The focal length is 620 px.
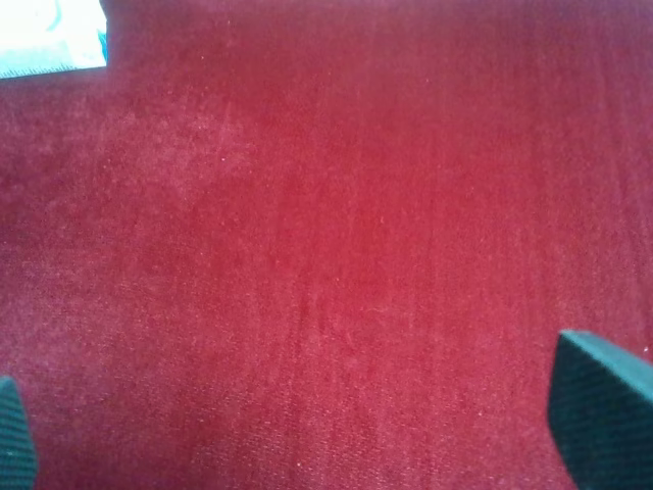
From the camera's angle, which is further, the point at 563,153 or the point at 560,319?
the point at 563,153

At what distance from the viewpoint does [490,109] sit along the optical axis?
50.0 centimetres

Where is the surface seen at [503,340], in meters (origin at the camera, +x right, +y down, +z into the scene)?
(0.106, 0.051, 0.391)

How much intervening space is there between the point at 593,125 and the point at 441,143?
120 millimetres

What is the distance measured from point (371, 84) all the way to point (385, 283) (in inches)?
7.49

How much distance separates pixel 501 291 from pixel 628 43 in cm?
28.6

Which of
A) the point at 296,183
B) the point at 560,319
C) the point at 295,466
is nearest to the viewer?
the point at 295,466

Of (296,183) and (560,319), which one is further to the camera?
(296,183)

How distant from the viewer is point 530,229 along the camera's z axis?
436 mm

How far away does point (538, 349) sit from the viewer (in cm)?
38.7

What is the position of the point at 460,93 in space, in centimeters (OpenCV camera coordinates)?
(10.3, -13.4, 51.0)

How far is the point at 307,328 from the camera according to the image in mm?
396

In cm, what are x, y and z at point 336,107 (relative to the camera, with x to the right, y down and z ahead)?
(0.2, -12.0, 50.2)

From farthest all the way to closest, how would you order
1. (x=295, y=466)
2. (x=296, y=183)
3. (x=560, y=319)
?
(x=296, y=183) → (x=560, y=319) → (x=295, y=466)

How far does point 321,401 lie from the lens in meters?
0.370

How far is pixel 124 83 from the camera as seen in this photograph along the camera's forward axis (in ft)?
1.705

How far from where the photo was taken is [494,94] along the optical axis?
50.9cm

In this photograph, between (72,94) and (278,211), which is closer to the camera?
(278,211)

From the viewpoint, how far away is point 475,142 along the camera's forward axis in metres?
0.481

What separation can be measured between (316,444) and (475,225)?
188 mm

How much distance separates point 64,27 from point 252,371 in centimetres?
33.8

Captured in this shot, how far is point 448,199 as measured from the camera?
0.451 metres

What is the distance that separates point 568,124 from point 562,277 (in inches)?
5.62
